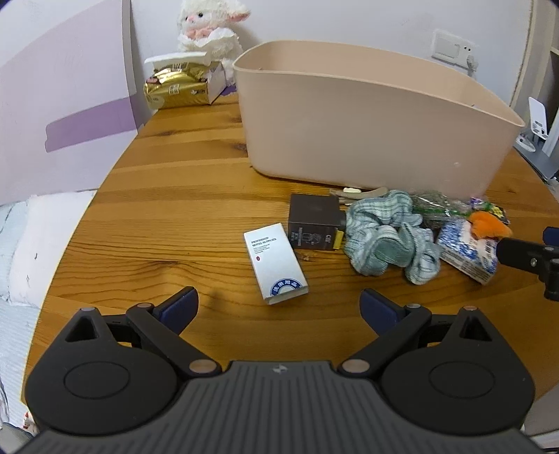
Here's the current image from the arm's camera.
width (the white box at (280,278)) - 3.2 centimetres
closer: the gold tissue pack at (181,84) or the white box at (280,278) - the white box
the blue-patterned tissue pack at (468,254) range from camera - 17.9 centimetres
